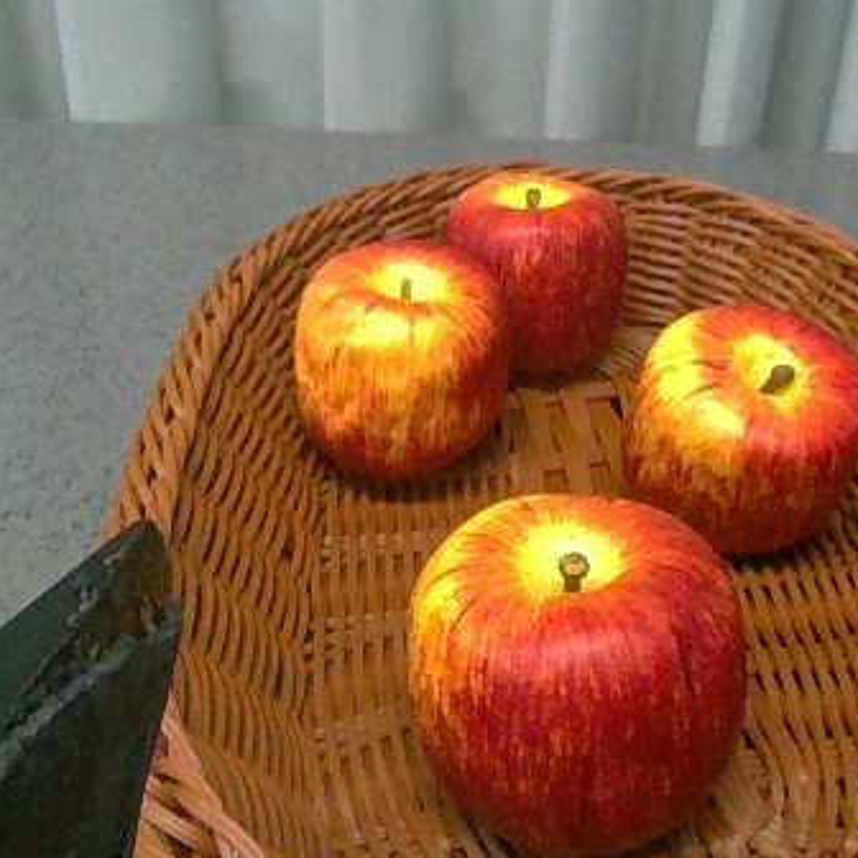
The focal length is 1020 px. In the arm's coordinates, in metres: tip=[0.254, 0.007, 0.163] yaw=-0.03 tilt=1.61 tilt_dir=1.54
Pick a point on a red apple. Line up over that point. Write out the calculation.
Red apple: pixel (399, 325)
Spot straight below the gripper: below the image
Gap right in the image: about -0.030 m
Gap up in the image: about 0.180 m
Image right, in the arm's axes = (cos(yaw), sin(yaw)) = (cos(-0.03), sin(-0.03)) = (1.000, -0.030)
Image up, in the arm's axes = (-sin(yaw), cos(yaw)) = (0.030, 1.000)
Move = gap right * image right + gap up * image up = -0.030 * (1.000, -0.030) + 0.180 * (0.030, 1.000) = (-0.025, 0.181) m
New position = tip + move = (0.254, 0.007) + (-0.025, 0.181) = (0.229, 0.188) m
Distance to move = sqrt((-0.025)^2 + 0.181^2) = 0.183 m
Lined up before moving (within 0.02 m)? 0.183 >= 0.02, so no
